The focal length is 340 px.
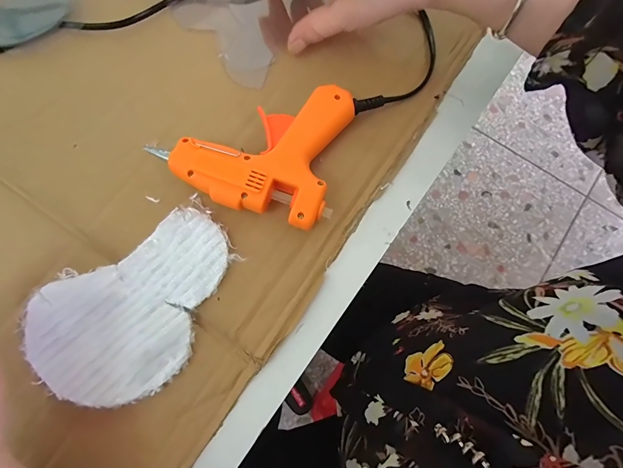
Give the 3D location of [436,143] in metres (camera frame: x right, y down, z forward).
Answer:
(0.106, -0.076, 0.289)

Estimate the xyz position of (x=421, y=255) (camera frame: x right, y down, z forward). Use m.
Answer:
(0.346, 0.068, 1.080)

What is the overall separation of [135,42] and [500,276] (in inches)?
44.10

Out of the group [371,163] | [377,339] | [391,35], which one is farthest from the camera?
[377,339]

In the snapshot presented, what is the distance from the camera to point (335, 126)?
0.852 feet

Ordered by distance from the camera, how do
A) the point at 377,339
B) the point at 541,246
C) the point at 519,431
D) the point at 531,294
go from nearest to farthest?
1. the point at 519,431
2. the point at 531,294
3. the point at 377,339
4. the point at 541,246

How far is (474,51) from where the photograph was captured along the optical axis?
1.002 ft

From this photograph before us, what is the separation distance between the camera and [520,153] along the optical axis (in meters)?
1.20

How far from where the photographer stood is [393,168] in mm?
275

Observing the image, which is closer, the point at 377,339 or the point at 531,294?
the point at 531,294

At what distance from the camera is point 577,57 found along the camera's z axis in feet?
0.80

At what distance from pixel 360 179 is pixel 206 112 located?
137mm

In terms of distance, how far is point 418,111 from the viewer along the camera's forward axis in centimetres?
28.6

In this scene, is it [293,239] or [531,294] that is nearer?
[531,294]

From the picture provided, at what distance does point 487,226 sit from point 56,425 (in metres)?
1.17

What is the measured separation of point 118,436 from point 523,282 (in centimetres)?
116.3

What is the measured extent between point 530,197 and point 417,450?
46.70 inches

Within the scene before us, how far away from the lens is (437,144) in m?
0.29

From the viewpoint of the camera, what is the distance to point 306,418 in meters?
0.94

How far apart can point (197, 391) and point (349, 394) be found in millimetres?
174

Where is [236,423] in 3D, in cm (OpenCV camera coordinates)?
(-5.1, 12.8, 22.9)

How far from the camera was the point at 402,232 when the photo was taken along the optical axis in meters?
1.09
